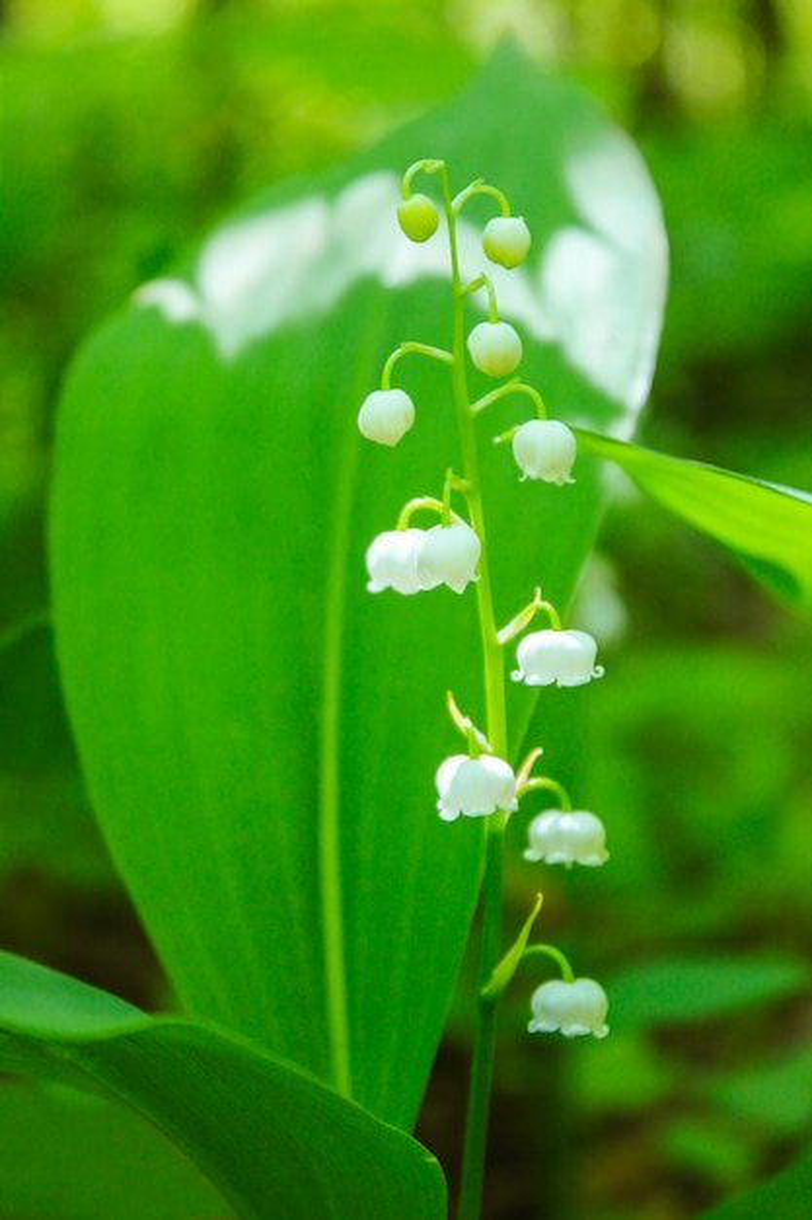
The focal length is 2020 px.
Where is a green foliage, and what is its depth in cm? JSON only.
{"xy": [279, 610], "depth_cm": 22.4}
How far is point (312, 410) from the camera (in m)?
0.234
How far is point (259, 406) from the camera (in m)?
0.235
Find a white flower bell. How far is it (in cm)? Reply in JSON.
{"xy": [557, 659], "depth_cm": 18.1}
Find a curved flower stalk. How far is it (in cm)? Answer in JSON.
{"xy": [538, 651], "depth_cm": 18.1}
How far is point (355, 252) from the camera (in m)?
0.251
